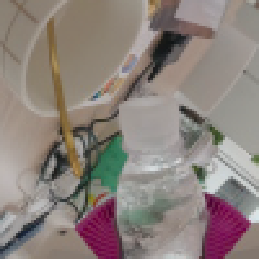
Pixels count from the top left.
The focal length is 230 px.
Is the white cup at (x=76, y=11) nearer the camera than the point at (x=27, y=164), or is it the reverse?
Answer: The white cup at (x=76, y=11)
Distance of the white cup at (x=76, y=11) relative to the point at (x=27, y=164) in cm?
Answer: 23.7 cm
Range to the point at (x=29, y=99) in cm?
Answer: 10.4 cm
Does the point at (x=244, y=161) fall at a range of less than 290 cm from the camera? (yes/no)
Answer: No
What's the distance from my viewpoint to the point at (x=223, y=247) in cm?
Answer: 8.5 cm
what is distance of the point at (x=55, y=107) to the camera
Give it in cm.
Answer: 12.7 cm
